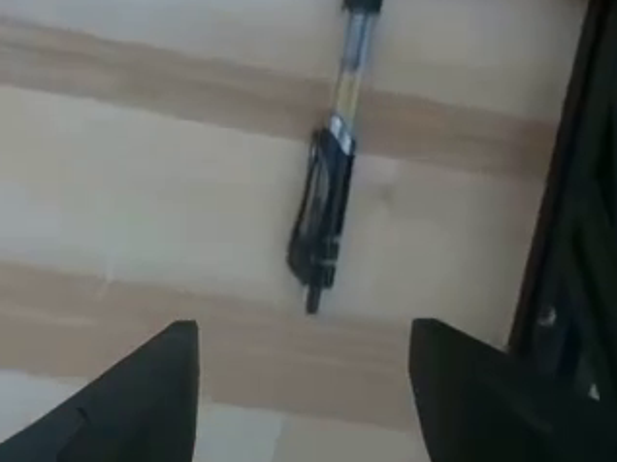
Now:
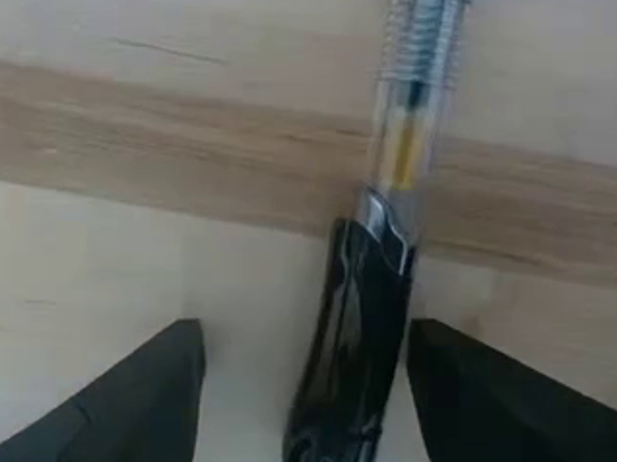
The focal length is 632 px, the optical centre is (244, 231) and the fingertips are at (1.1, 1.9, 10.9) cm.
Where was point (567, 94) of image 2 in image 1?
[429, 66]
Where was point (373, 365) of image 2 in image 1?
[336, 208]
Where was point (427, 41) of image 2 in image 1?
[359, 39]
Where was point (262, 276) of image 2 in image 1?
[272, 162]
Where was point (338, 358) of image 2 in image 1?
[316, 205]
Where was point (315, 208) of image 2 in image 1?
[299, 125]
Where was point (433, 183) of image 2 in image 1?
[363, 113]
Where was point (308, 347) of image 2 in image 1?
[300, 199]
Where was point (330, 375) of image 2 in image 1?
[312, 214]
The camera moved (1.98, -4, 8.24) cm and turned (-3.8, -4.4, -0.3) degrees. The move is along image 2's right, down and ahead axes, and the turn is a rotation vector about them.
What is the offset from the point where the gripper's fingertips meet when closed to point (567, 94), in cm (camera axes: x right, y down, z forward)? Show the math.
Same point in image 1: (429, 66)
Lens distortion: small
With the camera's turn undone = (429, 66) rotated by (3.8, 4.4, 0.3) degrees = (488, 16)
Parallax in x = 488 − 567 = -79 px
Pixels from centre = 488 − 244 = 244 px
Depth = (focal length × move right − pixels from centre × move ahead) ÷ parallax = (632 × 1.98 − 244 × 8.24) ÷ (-79) = (1251.36 − 2010.56) ÷ (-79) = -759.2 ÷ (-79) = 9.6 cm
Right of the camera = (x − centre x) × depth ÷ focal length = (567 − 244) × 9.6 ÷ 632 = 4.9 cm
Down from the camera = (y − centre y) × depth ÷ focal length = (94 − 231) × 9.6 ÷ 632 = -2.1 cm
Offset = (right, down, depth) − fingertips = (4.9, -2.1, 9.6) − (1.1, 1.9, 10.9) = (3.8, -4.0, -1.3) cm
Between the fingers? no
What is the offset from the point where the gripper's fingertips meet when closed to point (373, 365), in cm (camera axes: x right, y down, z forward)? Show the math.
Same point in image 1: (336, 208)
Lens distortion: small
With the camera's turn undone = (336, 208) rotated by (3.8, 4.4, 0.3) degrees = (387, 166)
Parallax in y = 166 − 365 = -199 px
Pixels from centre = 166 − 231 = -65 px
Depth = (focal length × move down − pixels from centre × move ahead) ÷ parallax = (632 × (-4) − (-65) × 8.24) ÷ (-199) = (-2528 − (-535.6)) ÷ (-199) = -1992.4 ÷ (-199) = 10.0 cm
Right of the camera = (x − centre x) × depth ÷ focal length = (373 − 244) × 10.0 ÷ 632 = 2.0 cm
Down from the camera = (y − centre y) × depth ÷ focal length = (365 − 231) × 10.0 ÷ 632 = 2.1 cm
Offset = (right, down, depth) − fingertips = (2.0, 2.1, 10.0) − (1.1, 1.9, 10.9) = (0.9, 0.2, -0.9) cm
Between the fingers? yes
